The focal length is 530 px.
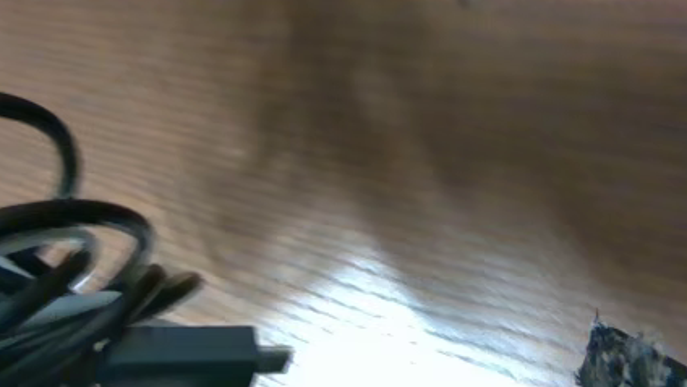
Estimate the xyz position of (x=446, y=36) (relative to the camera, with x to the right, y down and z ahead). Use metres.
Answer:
(0.027, -0.041, 0.140)

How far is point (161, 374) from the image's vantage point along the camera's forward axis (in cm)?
9.0

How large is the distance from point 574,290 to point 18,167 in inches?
8.05

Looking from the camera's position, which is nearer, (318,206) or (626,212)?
(626,212)

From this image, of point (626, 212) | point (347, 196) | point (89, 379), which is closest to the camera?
point (89, 379)

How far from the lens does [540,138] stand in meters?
0.132

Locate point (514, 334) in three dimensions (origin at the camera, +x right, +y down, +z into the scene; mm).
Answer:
(43, 36, 134)

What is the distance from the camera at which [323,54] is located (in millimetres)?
154

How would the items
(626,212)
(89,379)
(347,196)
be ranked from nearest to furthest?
(89,379), (626,212), (347,196)

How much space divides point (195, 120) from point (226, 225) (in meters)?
0.036

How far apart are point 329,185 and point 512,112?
0.176 feet

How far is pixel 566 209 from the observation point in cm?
12.9

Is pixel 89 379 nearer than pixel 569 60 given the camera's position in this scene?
Yes

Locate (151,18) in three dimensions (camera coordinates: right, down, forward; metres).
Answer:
(-0.066, -0.060, 0.179)

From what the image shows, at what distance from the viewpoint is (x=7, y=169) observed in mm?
208

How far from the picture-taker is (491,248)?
0.445 ft

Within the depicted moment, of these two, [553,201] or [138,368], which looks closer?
[138,368]

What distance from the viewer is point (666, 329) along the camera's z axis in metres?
0.121

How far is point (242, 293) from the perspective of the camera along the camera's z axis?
6.48 inches

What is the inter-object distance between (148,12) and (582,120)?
0.466 feet

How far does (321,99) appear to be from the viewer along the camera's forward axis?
154mm

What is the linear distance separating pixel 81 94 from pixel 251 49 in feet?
0.245

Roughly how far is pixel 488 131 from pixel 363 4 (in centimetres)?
5.1
